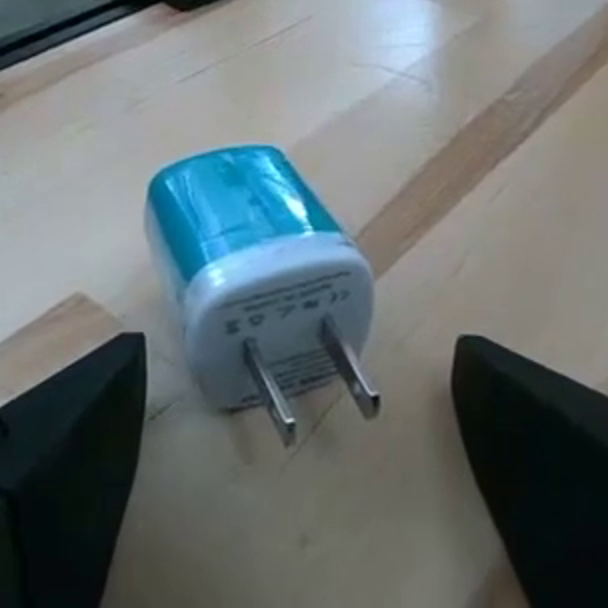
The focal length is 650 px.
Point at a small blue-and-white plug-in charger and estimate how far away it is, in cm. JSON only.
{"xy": [251, 269], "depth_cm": 9.0}
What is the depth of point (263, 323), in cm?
9.5
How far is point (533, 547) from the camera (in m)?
0.082
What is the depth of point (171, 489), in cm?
10.0
